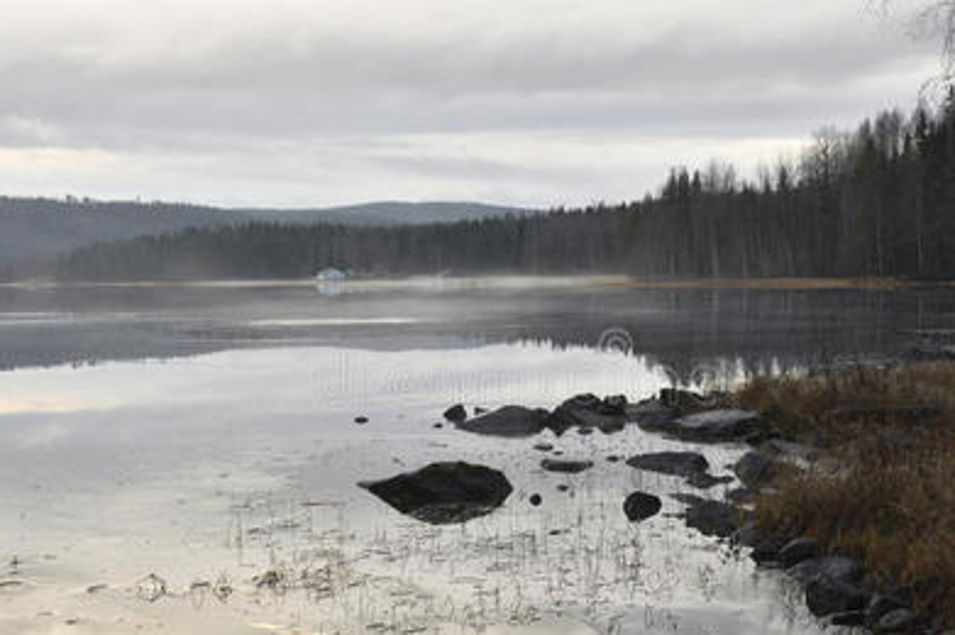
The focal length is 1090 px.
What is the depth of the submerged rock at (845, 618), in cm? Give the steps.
Edge pixels: (825, 619), (865, 616)
True span ≈ 38.9 cm
Apparent span = √((865 - 825)² + (619 - 616)²) = 40 px
Distance from the camera = focal length × true span / apparent span = 1090 × 38.9 / 40 = 1060.0 cm
